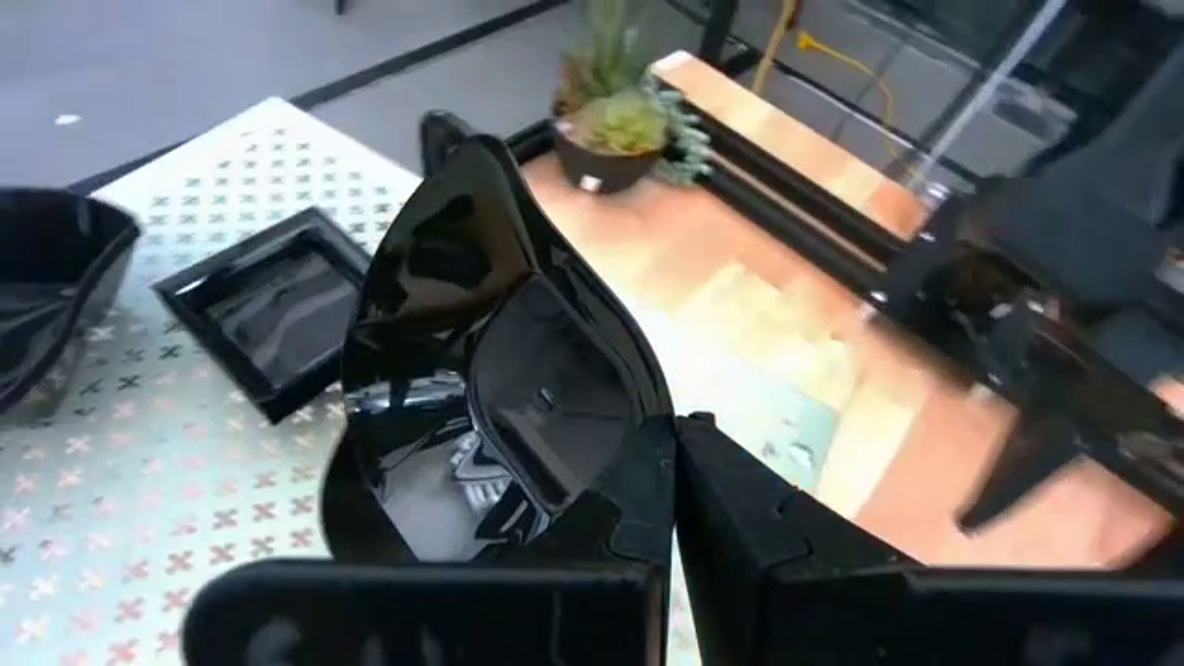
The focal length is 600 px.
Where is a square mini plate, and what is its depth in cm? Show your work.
Position in the image: (265, 298)
Edge pixels: (217, 357), (349, 239)
Size in the image = sqrt((349 - 217)^2 + (357 - 239)^2) = 177 px
Real size ≈ 6.6 cm
Distance from the camera = focal length * real size / size in the image = 600 * 6.6 / 177 = 22.4 cm
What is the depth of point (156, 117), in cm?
159.8
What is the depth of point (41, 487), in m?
0.180
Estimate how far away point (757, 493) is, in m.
0.075
